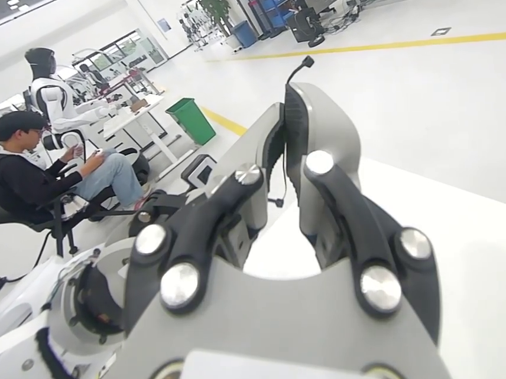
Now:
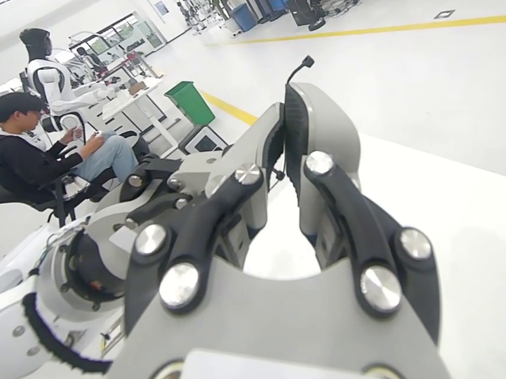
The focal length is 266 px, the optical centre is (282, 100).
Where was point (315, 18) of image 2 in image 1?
[315, 34]
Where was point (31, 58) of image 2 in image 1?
[34, 76]
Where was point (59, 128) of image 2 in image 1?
[60, 146]
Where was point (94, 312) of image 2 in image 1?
[101, 345]
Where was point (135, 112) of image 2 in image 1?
[136, 129]
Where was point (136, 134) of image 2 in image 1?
[136, 151]
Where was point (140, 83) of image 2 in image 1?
[142, 100]
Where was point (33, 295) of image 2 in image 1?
[46, 330]
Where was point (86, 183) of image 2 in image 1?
[85, 202]
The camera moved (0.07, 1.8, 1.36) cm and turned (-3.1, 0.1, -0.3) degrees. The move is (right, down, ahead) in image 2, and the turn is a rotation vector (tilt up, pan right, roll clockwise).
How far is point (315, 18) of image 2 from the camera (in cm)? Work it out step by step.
Same point in image 1: (315, 34)
Lens distortion: small
Corrected for the turn = (315, 34) rotated by (3.1, -0.1, 0.3) degrees = (315, 19)
Parallax in y = 19 - 18 = 1 px, too small to triangulate
Depth ≈ 364.9 cm
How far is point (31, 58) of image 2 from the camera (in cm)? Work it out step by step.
Same point in image 1: (34, 76)
Lens distortion: small
Corrected for the turn = (34, 76) rotated by (3.1, -0.1, 0.3) degrees = (32, 60)
Parallax in y = 60 - 58 = 2 px, too small to triangulate
Depth ≈ 210.4 cm
